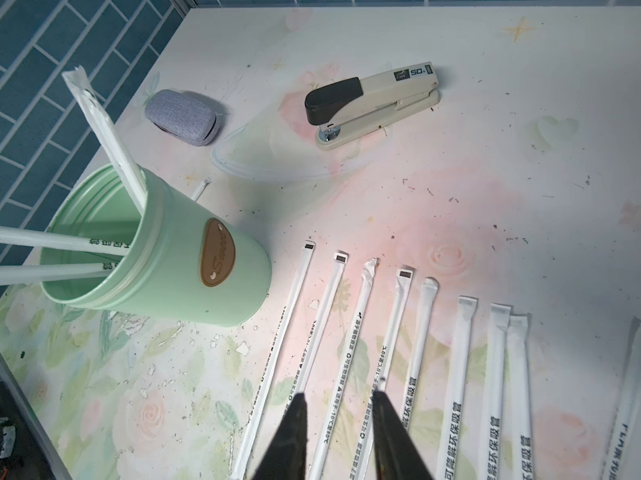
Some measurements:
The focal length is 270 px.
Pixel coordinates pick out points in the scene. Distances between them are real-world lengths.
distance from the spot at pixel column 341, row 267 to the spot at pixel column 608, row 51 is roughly 341 mm
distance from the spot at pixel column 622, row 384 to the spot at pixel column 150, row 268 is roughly 346 mm
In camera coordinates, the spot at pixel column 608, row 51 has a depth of 268 mm.
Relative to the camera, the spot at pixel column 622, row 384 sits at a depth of 183 mm.
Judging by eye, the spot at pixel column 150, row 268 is 193 mm from the camera.
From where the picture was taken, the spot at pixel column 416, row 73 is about 298 mm away.
